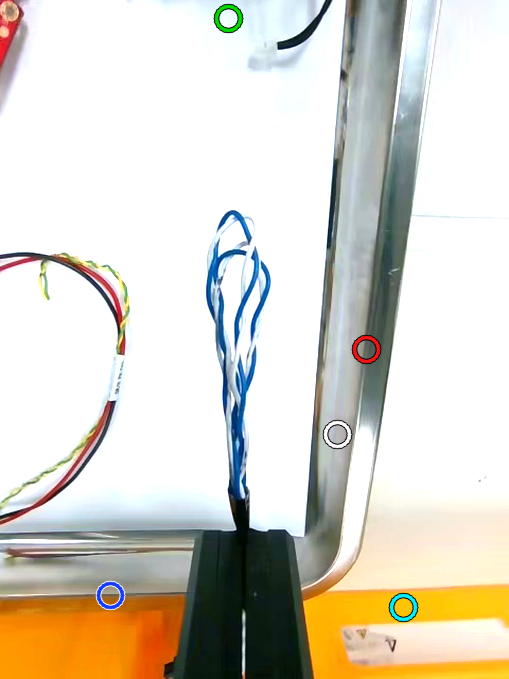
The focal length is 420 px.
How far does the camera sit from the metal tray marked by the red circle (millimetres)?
168 mm.

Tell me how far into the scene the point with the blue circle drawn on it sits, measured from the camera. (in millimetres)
203 mm.

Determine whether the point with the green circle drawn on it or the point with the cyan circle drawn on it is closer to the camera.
The point with the green circle drawn on it.

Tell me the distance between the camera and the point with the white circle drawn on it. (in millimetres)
194 mm.

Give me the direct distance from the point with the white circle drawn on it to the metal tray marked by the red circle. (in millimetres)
48 mm.

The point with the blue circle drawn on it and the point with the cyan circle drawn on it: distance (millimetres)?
166 mm.

